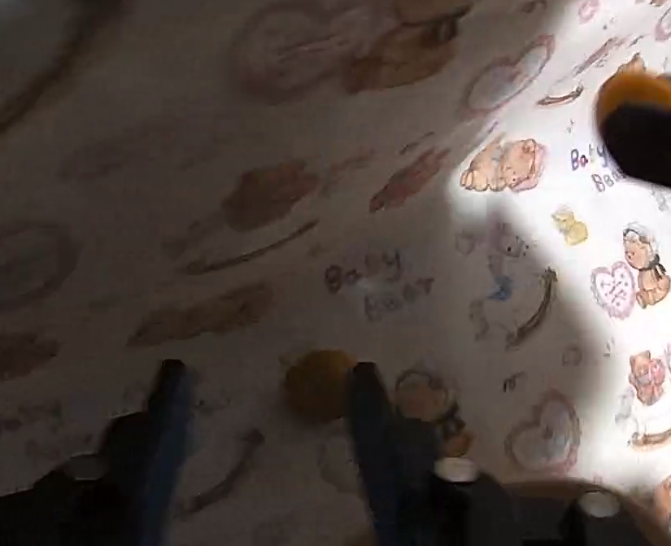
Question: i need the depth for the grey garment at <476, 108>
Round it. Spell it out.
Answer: grey garment not visible

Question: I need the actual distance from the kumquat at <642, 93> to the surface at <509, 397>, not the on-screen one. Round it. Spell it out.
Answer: twelve centimetres

